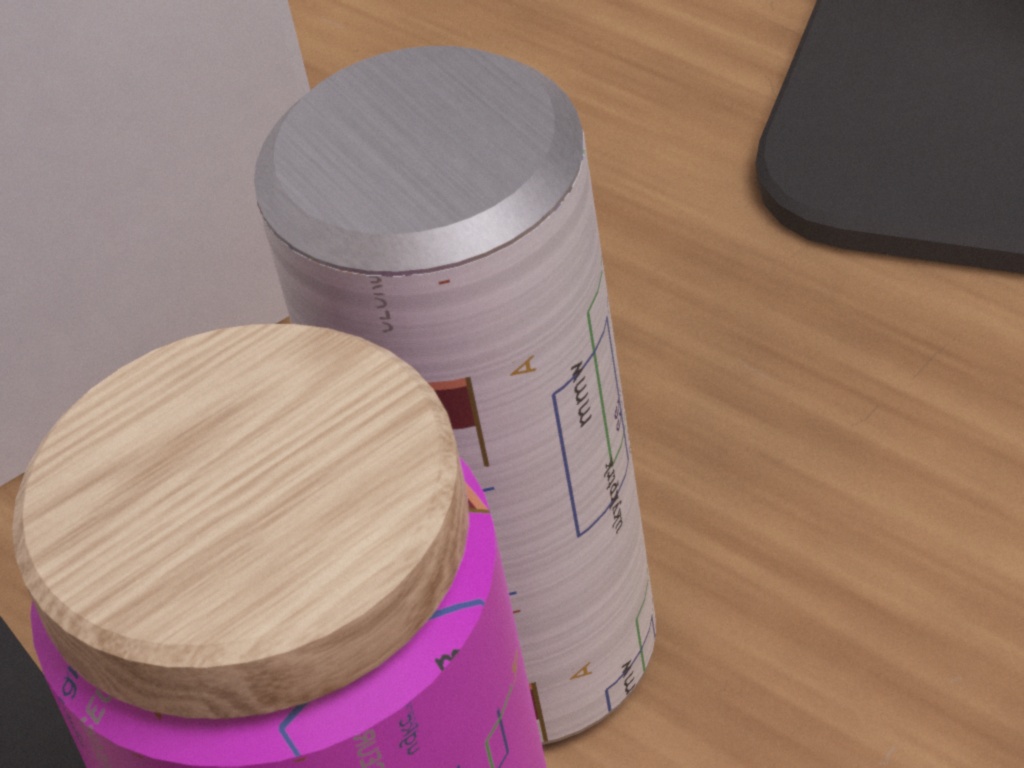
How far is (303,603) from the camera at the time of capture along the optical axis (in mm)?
302

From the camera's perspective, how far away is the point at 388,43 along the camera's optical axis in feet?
2.011

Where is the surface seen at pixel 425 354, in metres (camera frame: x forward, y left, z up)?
(0.375, 0.014, 0.005)

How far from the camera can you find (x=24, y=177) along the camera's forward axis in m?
0.481

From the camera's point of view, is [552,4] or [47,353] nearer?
[47,353]

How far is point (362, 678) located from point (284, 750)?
0.014m

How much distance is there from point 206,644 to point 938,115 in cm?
30.1

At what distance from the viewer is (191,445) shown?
0.324 meters

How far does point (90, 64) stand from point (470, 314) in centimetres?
14.1

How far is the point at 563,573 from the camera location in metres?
0.420

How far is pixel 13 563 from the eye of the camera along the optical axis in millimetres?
508

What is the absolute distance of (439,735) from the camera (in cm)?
32.3

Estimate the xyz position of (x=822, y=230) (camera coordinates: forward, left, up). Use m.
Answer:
(0.535, -0.069, 0.034)

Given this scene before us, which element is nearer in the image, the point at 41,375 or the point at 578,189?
the point at 578,189

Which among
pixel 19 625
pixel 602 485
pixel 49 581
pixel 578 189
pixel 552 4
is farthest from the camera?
pixel 552 4

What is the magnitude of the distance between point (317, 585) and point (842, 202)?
260mm

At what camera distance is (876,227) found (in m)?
0.529
